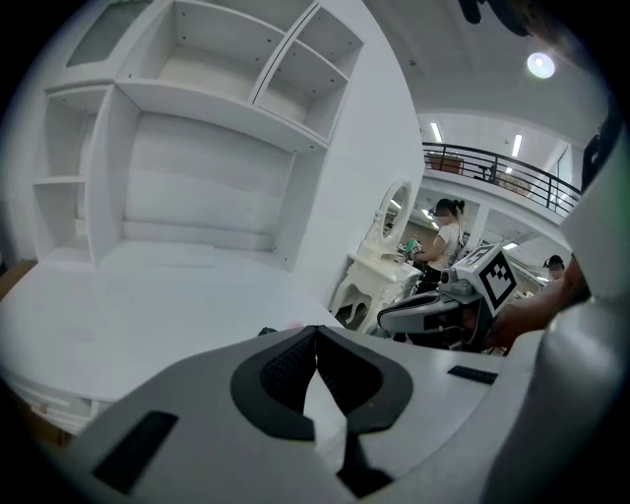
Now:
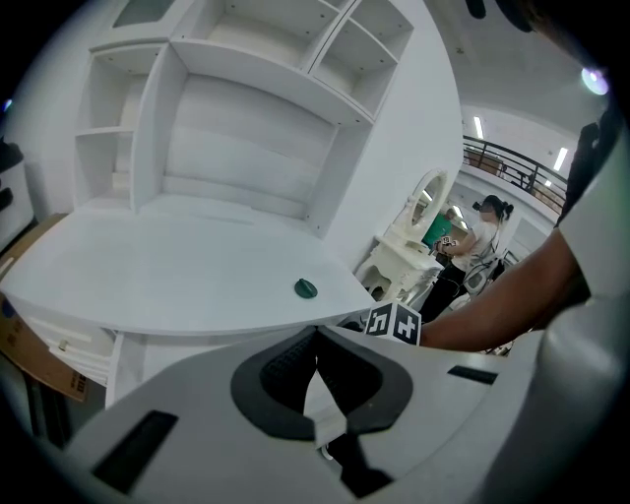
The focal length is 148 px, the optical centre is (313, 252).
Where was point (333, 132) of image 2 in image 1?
[290, 160]
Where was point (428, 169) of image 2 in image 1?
[392, 182]
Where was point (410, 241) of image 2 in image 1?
[385, 254]
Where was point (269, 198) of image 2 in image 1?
[232, 234]
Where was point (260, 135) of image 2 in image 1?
[216, 171]
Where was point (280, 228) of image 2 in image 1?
[244, 267]
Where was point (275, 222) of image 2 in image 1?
[239, 260]
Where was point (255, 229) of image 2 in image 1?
[217, 273]
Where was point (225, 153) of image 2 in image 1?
[183, 192]
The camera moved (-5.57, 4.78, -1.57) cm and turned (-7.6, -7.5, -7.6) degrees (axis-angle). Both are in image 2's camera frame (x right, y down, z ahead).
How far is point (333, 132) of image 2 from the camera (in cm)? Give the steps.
Same point in image 1: (290, 160)
Lens distortion: too large to triangulate
Depth ≈ 60.4 cm
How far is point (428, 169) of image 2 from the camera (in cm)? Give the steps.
Same point in image 1: (392, 182)
Lens distortion: too large to triangulate
Depth ≈ 103.3 cm
